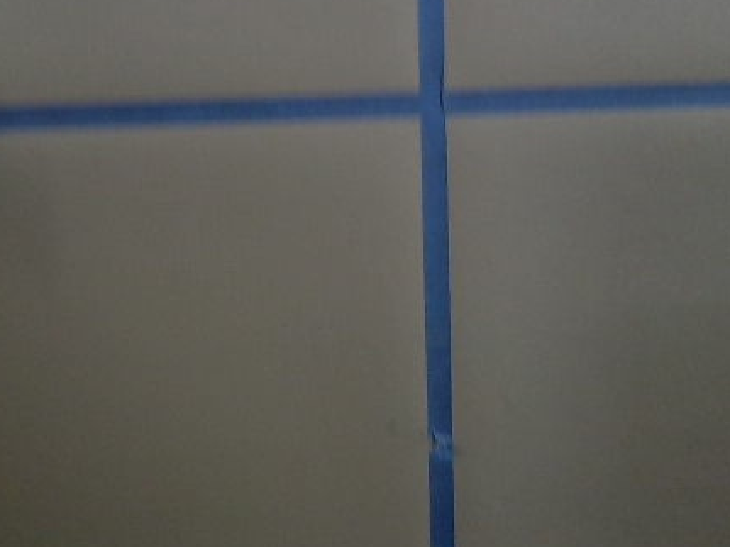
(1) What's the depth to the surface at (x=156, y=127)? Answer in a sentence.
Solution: The surface at (x=156, y=127) has a depth from the camera of 31.7 centimetres.
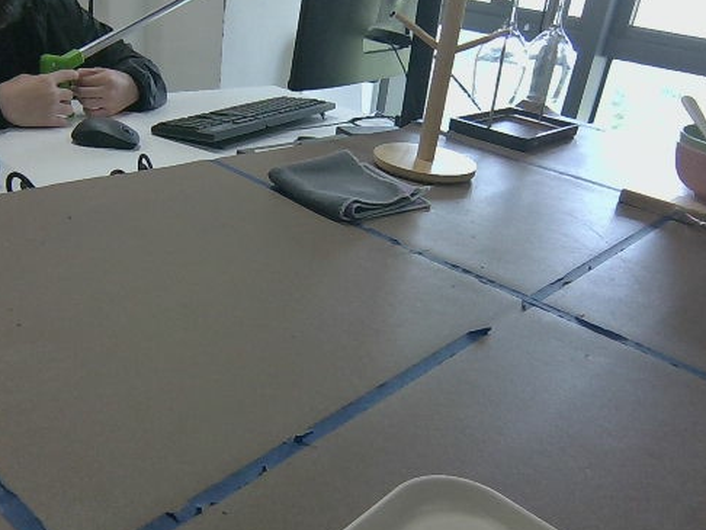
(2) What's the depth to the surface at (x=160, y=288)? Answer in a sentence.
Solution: The surface at (x=160, y=288) has a depth from the camera of 47.1 centimetres.
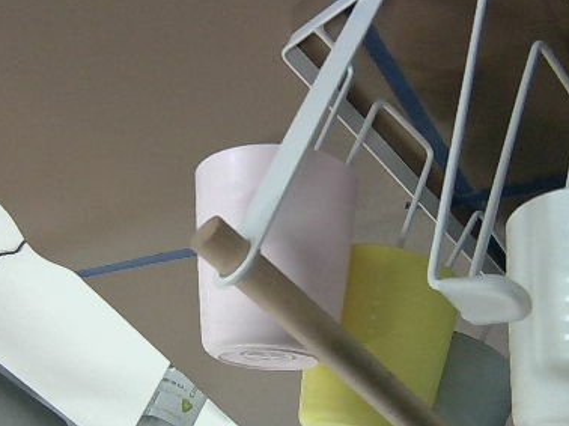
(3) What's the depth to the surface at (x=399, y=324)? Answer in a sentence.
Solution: The surface at (x=399, y=324) has a depth from the camera of 31.4 centimetres.
